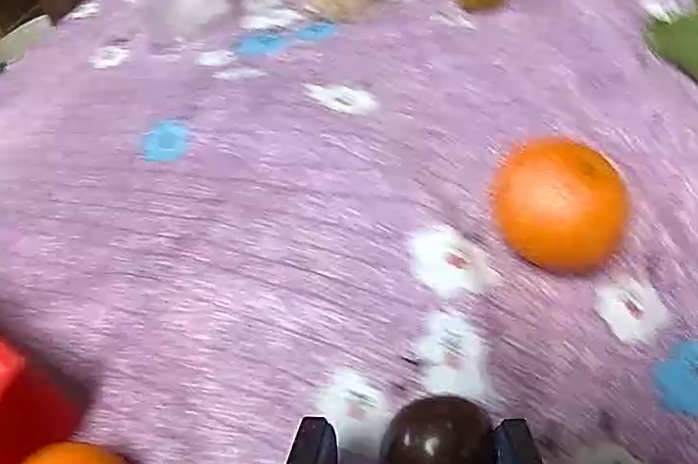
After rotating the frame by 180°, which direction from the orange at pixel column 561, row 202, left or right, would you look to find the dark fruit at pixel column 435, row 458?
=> right
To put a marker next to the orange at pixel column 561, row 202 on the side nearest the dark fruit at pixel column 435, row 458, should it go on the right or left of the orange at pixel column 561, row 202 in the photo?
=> left
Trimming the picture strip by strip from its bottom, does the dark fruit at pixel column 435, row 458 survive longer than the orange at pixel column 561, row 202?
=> no
